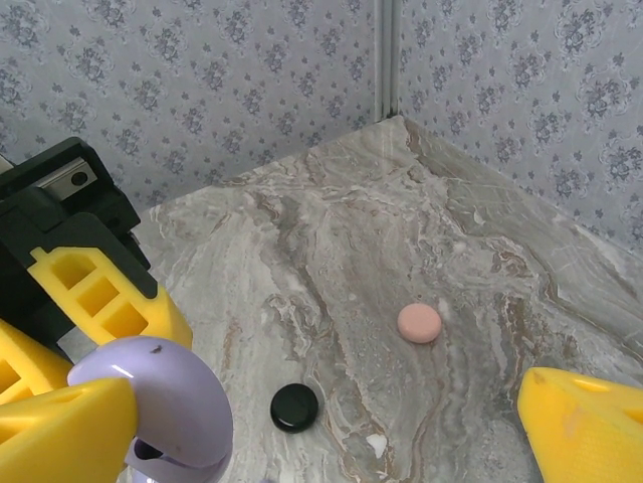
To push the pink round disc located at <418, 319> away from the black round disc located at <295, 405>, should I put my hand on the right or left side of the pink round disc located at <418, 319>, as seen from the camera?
Left
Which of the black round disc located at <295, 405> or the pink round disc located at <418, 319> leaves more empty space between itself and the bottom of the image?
The pink round disc
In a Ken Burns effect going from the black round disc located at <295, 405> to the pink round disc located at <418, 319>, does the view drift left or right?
Right
